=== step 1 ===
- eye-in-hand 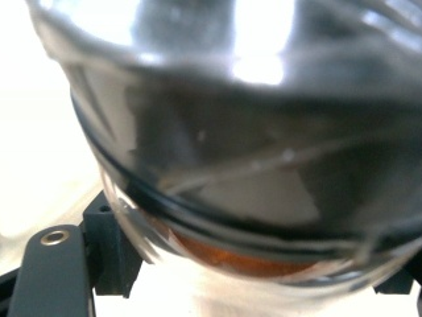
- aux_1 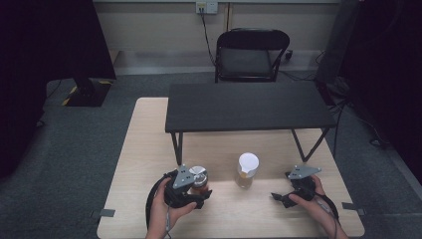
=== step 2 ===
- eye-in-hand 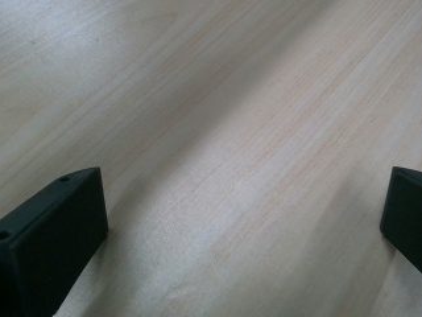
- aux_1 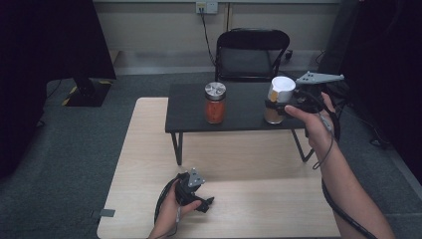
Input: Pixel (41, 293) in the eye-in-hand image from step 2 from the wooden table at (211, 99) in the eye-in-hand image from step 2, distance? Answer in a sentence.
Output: That's roughly 11.7 centimeters.
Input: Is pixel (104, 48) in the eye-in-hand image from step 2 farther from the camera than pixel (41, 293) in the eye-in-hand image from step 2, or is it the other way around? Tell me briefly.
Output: pixel (104, 48) in the eye-in-hand image from step 2
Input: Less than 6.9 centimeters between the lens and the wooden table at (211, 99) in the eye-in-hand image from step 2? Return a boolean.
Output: false
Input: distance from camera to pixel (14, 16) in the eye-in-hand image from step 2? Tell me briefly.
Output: 18.6 centimeters.
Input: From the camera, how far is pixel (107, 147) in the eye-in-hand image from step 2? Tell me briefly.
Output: About 14.5 centimeters from the camera.
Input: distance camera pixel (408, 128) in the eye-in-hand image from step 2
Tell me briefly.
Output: Around 14.8 centimeters.
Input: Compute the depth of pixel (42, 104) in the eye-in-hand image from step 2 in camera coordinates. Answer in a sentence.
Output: Its depth is about 15.6 centimeters.
